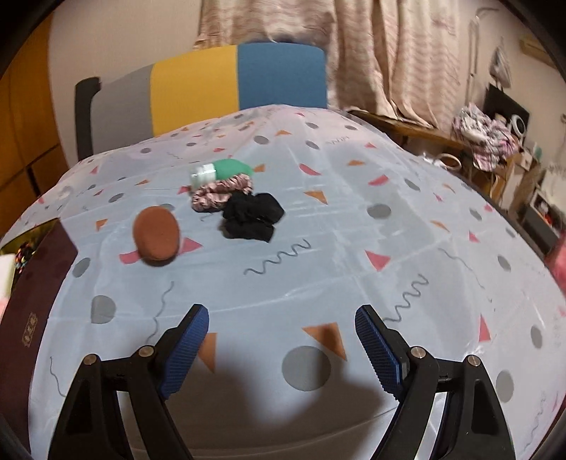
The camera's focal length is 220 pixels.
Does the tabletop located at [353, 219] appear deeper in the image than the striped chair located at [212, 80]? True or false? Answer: false
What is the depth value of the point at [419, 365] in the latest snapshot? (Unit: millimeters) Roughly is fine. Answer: 60
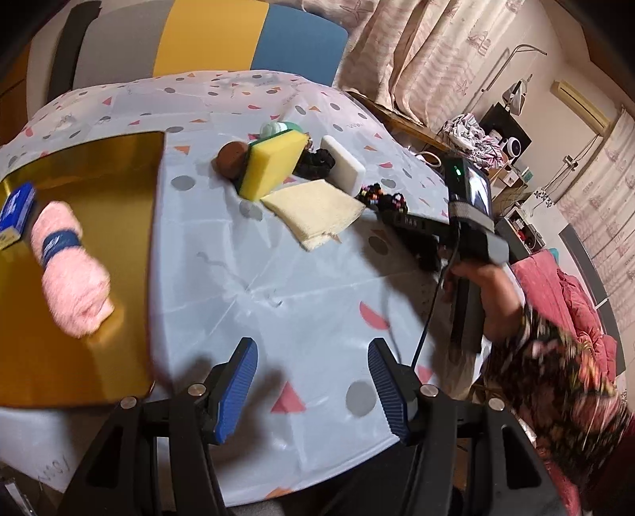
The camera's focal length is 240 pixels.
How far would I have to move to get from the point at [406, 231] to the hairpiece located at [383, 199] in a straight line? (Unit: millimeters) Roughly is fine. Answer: 63
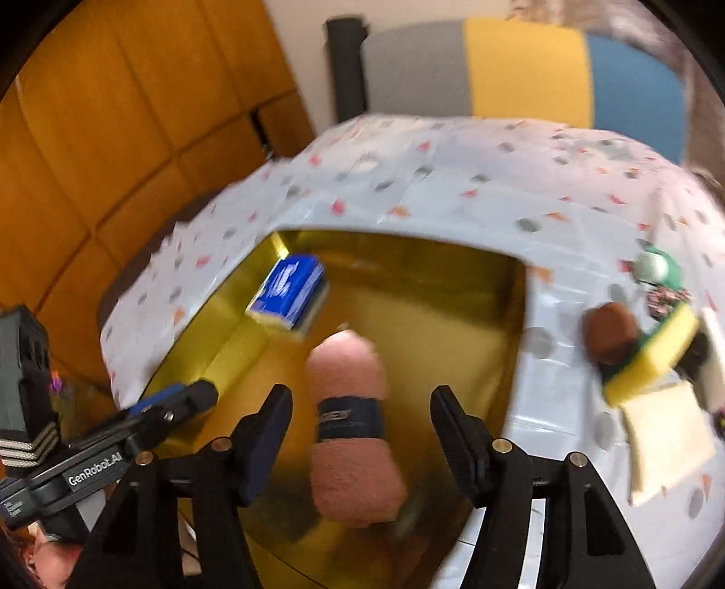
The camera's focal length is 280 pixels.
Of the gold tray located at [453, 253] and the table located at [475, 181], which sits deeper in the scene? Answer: table
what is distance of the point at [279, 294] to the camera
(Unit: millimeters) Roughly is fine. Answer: 258
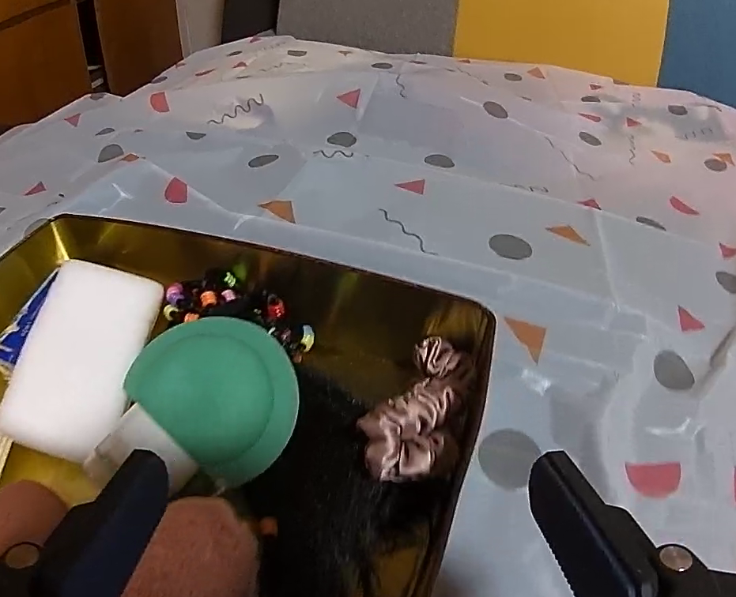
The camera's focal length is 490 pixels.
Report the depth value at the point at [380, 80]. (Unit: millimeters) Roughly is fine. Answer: 535
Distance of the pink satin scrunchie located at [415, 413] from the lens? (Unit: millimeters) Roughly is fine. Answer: 177
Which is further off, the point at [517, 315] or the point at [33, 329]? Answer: point at [517, 315]
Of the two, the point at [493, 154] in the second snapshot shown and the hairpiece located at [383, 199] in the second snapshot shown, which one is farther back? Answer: point at [493, 154] in the second snapshot shown
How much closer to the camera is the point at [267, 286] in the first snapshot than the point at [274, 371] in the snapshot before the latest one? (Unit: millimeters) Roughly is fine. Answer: 69
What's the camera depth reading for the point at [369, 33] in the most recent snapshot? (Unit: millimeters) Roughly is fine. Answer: 844
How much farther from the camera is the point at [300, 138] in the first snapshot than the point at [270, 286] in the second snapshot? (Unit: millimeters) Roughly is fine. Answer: 184
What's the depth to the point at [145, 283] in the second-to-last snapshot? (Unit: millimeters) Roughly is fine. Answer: 462
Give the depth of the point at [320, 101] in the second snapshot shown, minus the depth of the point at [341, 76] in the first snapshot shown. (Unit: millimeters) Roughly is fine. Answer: -306
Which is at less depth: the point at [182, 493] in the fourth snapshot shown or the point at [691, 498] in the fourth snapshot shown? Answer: point at [182, 493] in the fourth snapshot shown
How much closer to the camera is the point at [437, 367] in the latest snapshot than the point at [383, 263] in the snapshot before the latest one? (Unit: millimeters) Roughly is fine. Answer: 62
